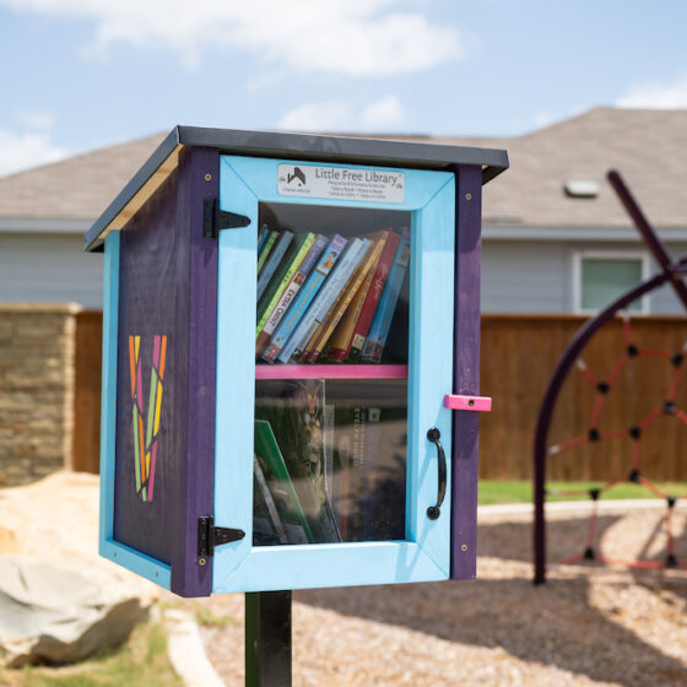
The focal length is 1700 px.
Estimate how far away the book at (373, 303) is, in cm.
228.3
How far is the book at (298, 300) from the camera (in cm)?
225.0
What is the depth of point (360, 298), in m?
2.273
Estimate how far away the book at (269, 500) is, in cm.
222.6
